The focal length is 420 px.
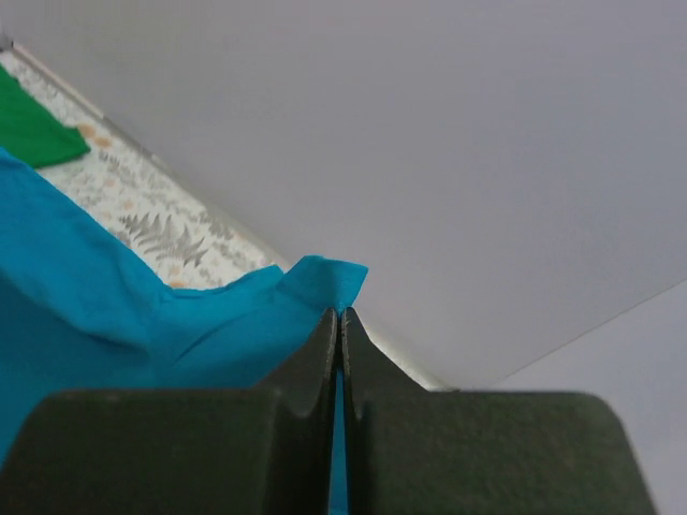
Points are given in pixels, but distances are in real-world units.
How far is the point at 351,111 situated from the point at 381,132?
5.5cm

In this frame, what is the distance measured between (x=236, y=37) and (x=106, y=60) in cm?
31.1

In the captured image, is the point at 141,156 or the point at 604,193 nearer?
the point at 604,193

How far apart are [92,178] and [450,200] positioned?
61.5 cm

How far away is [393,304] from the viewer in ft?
2.59

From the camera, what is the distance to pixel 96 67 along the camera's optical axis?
0.80 meters

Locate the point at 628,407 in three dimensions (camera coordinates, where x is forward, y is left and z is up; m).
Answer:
(0.486, -0.332, -0.169)

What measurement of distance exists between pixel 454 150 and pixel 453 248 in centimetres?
15.9

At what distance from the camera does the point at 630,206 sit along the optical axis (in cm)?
52.4

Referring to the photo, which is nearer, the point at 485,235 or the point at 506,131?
the point at 506,131

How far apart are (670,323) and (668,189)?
165mm

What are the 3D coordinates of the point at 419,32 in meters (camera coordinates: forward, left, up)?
(0.527, -0.095, 0.289)

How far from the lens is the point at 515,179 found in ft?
1.87

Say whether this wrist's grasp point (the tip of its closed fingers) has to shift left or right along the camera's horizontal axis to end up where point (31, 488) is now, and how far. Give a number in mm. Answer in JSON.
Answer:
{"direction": "left", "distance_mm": 20}

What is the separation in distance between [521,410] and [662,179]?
23.53 inches

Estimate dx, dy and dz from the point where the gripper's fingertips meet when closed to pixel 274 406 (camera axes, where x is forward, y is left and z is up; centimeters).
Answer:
(-11.3, 0.5, 0.7)

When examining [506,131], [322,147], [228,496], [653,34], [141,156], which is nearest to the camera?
[228,496]

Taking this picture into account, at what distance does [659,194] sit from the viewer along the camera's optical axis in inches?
19.81

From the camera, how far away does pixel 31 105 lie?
2.423 ft

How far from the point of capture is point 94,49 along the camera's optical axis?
772 mm

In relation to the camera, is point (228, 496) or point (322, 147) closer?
point (228, 496)

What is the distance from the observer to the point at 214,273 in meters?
0.74

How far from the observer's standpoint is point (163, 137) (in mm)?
820

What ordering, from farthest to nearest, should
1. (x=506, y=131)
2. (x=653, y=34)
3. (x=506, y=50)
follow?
1. (x=506, y=131)
2. (x=506, y=50)
3. (x=653, y=34)

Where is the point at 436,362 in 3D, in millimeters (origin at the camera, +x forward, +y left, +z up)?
(826, -181, -196)

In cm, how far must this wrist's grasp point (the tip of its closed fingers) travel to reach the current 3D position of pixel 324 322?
2.4

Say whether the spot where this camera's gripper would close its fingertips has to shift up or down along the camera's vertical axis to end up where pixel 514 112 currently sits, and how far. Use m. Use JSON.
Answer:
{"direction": "up", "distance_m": 0.208}
